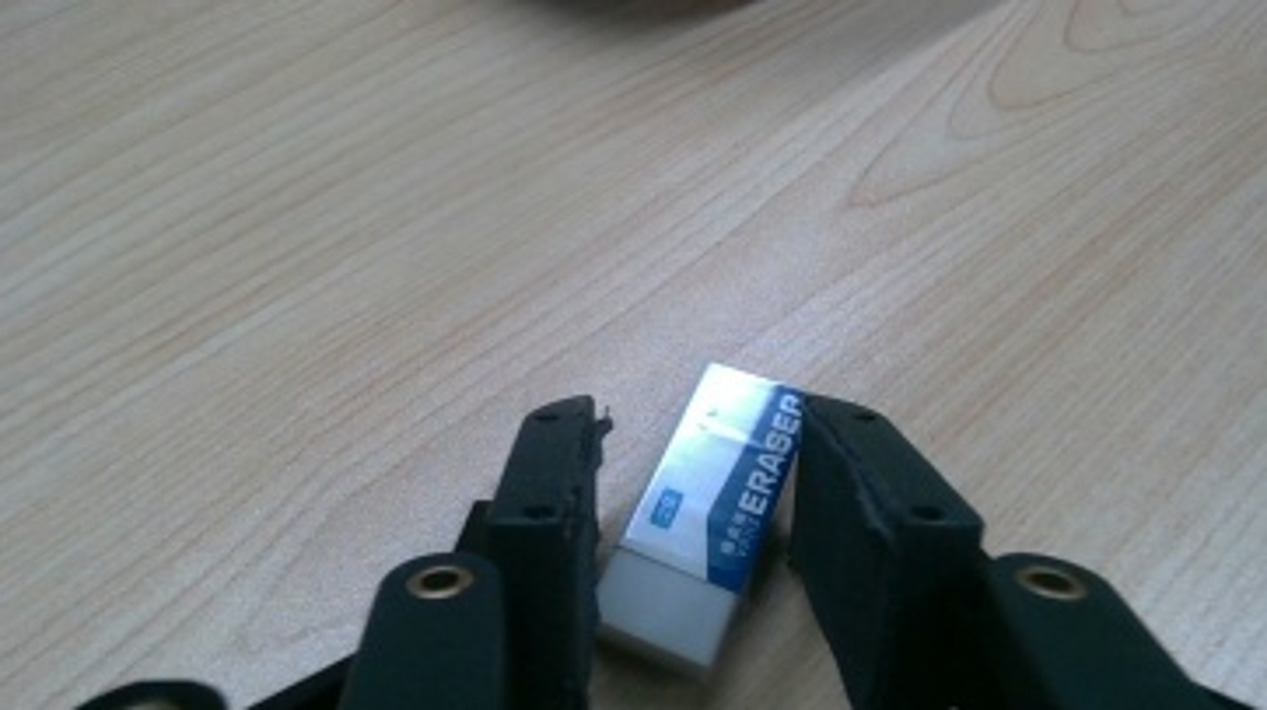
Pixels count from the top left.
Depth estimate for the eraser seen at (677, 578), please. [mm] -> 102 mm
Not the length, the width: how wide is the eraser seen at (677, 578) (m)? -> 0.015 m
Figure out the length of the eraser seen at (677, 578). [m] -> 0.039 m
